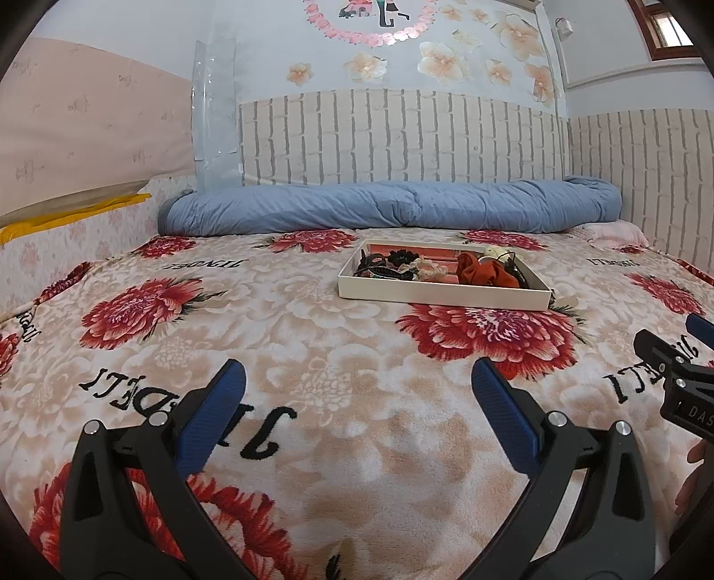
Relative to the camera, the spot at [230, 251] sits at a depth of 702 millimeters.
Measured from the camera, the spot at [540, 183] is 918 millimeters away.
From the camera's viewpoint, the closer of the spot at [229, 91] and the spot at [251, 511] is the spot at [251, 511].
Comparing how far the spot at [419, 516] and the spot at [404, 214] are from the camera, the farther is the spot at [404, 214].
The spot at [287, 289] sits 438 millimeters from the camera.
